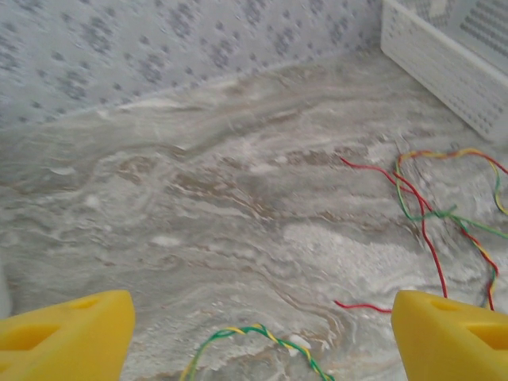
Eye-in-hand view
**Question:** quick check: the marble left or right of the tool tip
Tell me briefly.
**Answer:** Left, I think.

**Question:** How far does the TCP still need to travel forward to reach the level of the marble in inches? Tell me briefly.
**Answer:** 10.9 inches more.

